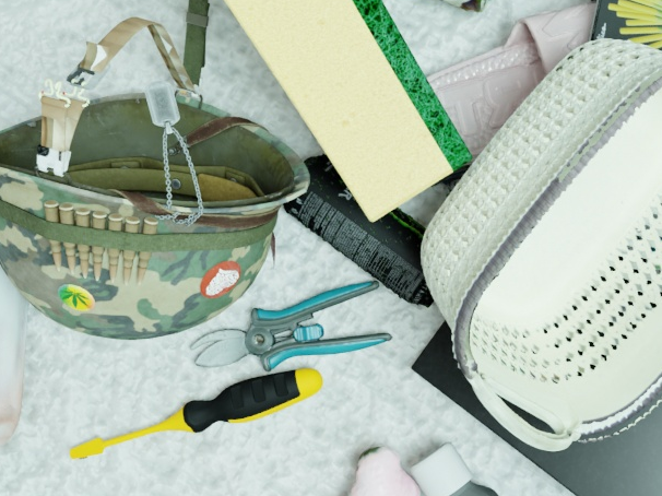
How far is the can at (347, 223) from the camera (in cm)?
74.3
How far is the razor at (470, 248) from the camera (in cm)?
74.9
